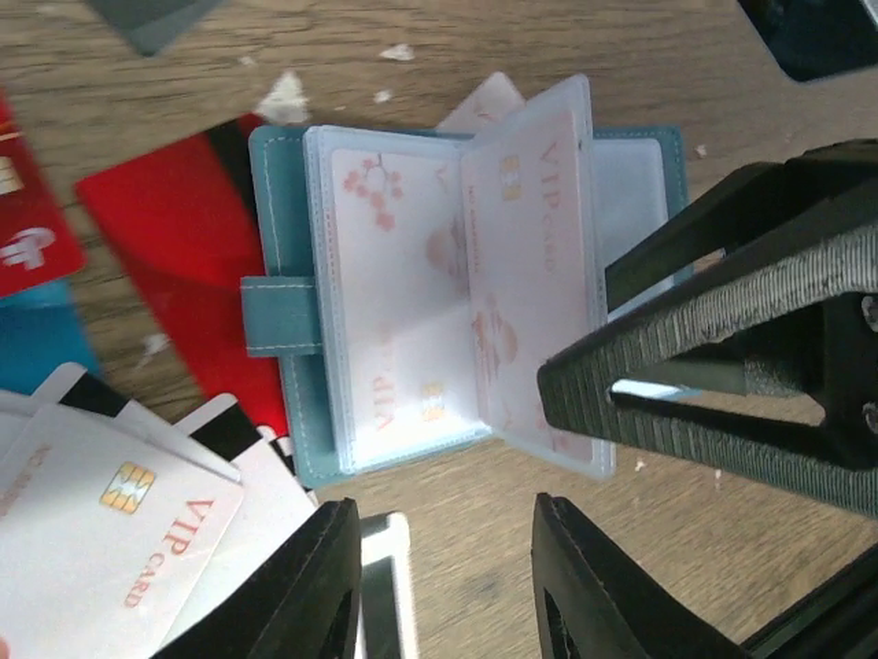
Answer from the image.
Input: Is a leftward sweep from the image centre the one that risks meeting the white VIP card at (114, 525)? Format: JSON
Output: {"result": "yes"}
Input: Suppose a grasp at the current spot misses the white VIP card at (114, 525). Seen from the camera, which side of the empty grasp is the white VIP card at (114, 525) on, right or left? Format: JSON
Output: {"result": "left"}
